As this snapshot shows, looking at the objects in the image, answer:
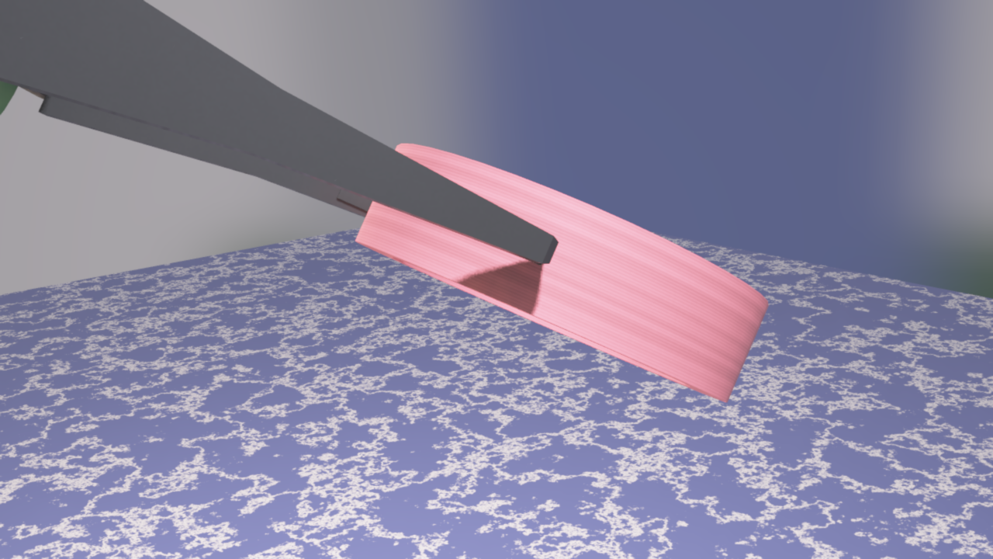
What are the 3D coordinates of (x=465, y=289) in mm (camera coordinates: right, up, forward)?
(-8, -3, 293)

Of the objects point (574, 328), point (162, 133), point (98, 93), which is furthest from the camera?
point (162, 133)

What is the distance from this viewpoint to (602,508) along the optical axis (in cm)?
250.1

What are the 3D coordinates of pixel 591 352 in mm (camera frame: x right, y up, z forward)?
(307, -236, 3568)

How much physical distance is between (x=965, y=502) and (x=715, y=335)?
2487mm

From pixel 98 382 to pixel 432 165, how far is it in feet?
11.513

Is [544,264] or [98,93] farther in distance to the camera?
[544,264]

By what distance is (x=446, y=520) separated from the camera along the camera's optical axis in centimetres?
247.8

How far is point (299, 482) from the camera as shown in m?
2.706

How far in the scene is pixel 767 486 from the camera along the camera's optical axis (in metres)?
2.576

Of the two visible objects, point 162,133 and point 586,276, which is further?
point 162,133

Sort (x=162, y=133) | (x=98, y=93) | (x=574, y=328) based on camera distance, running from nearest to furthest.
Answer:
1. (x=98, y=93)
2. (x=574, y=328)
3. (x=162, y=133)

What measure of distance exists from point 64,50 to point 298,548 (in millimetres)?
2312

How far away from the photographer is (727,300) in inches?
8.94

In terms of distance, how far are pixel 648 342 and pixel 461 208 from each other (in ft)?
0.157

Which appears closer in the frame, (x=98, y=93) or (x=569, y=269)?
(x=98, y=93)

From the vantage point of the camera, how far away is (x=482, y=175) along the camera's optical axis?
0.726 feet

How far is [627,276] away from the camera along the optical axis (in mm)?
216

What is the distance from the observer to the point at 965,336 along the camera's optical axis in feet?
11.701

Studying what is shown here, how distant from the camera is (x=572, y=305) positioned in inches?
8.43

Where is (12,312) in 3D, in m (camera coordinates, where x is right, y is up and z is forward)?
(-1.902, -0.130, 4.349)

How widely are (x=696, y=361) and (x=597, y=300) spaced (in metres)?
0.027

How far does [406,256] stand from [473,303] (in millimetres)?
3971
